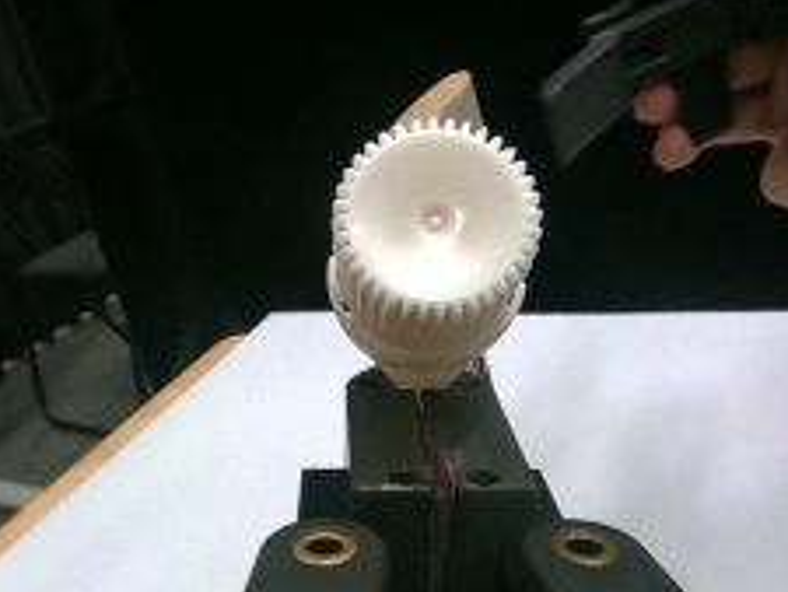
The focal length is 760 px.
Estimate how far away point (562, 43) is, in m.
1.14
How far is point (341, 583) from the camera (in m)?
0.07
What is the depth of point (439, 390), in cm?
9.9
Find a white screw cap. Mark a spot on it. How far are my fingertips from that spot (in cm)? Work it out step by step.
Where the fingertips would meet: at (404, 454), depth: about 11.4 cm
White screw cap: at (436, 260), depth: about 8.5 cm
Ahead = object depth - fingertip depth = 8.5 - 11.4 = -2.9 cm
Right of the fingertips: about 0.1 cm
Down from the fingertips: about -2.4 cm
Distance = sqrt(ahead^2 + right^2 + down^2) = sqrt((-2.9)^2 + 0.1^2 + (-2.4)^2) = 3.8 cm
